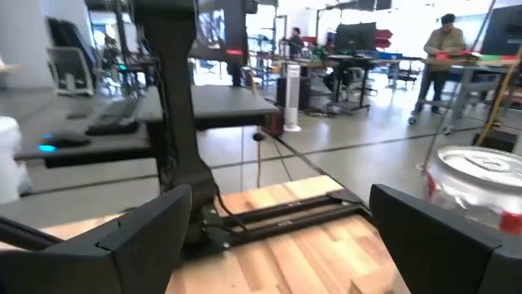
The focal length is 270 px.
Q1. Looking at the image, is the can seen at (474, 175) situated on the gripper's left or right? Answer in JSON.
A1. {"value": "right"}

